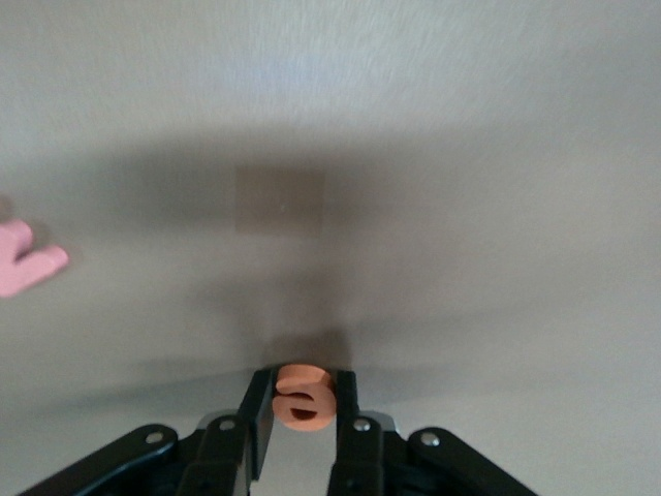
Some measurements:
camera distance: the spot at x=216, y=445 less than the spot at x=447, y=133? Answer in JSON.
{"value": true}

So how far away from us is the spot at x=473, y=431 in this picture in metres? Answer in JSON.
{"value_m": 0.168}

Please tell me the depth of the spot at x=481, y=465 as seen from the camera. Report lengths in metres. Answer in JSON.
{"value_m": 0.099}

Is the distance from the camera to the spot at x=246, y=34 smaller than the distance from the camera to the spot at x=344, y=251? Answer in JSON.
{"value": true}

